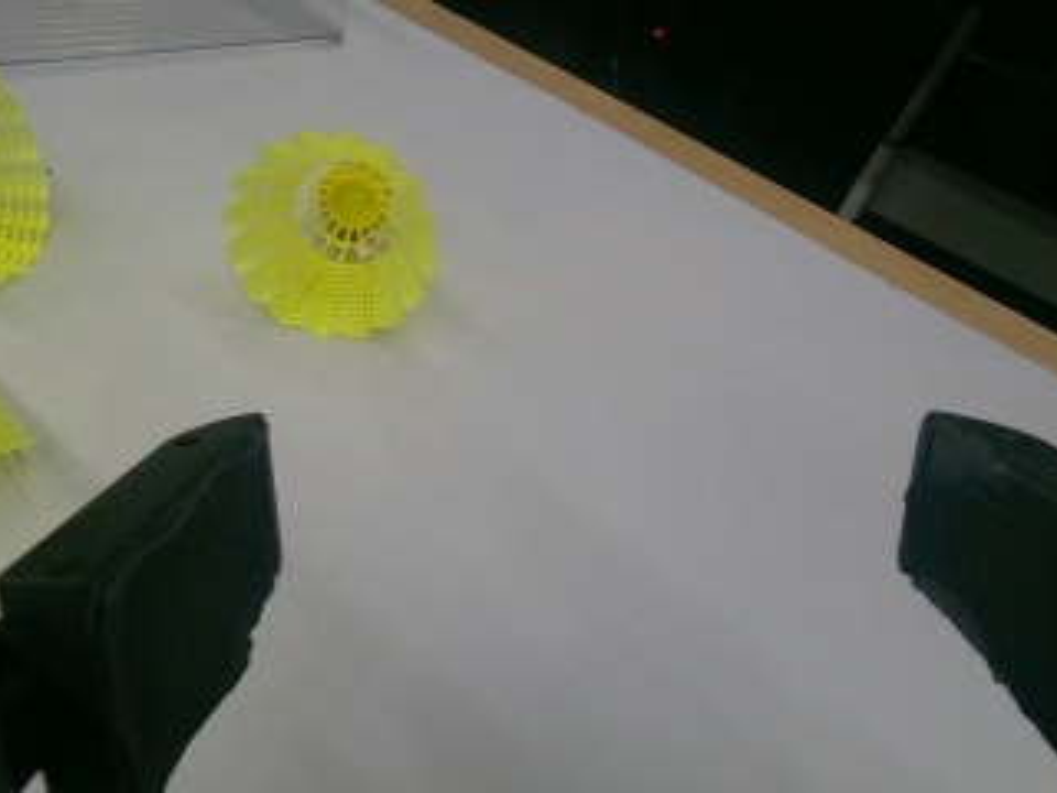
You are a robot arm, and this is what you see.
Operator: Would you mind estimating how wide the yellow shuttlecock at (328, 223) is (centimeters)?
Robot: 6.2 centimeters
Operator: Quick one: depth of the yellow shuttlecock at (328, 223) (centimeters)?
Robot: 23.2 centimeters
